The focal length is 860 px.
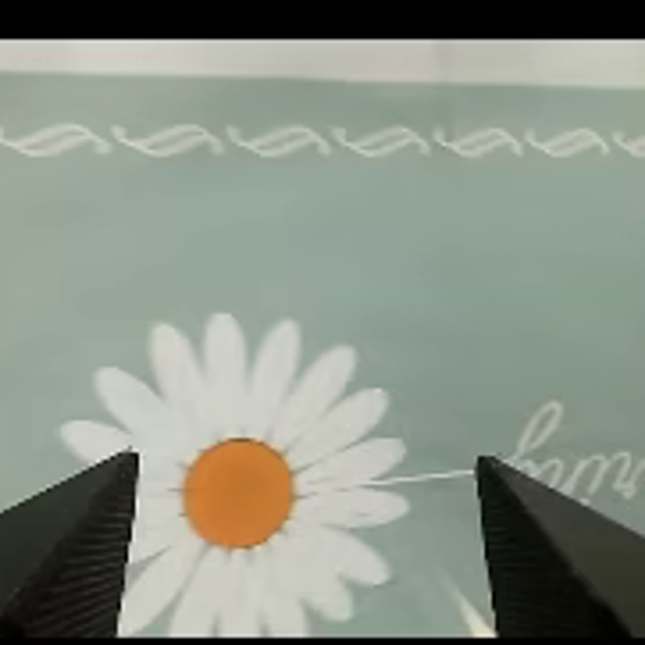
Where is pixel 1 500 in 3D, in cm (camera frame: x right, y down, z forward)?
(-9.8, 5.5, 25.9)

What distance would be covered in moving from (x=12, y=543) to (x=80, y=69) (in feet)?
0.64

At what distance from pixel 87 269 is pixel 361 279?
0.09 meters

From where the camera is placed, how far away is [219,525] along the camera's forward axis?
0.28 metres

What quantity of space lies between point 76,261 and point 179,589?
0.11 meters

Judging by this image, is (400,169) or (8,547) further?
(400,169)

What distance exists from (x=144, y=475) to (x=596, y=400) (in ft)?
0.55

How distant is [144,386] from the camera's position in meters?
0.27

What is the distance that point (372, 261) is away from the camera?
0.29 meters

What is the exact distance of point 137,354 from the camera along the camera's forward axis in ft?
0.87

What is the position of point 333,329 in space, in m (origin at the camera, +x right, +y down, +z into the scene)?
(0.004, 0.002, 0.285)

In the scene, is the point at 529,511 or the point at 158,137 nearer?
the point at 529,511

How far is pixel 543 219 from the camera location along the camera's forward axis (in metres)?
0.30

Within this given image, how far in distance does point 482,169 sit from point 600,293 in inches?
2.59

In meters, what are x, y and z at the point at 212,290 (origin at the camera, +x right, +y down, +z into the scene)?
(-0.035, -0.010, 0.271)

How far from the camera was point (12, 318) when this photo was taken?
254 millimetres

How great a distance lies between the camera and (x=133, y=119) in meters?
0.26

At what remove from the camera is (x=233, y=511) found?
280 millimetres

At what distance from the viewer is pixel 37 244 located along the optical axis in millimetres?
254

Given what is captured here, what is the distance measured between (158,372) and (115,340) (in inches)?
0.65
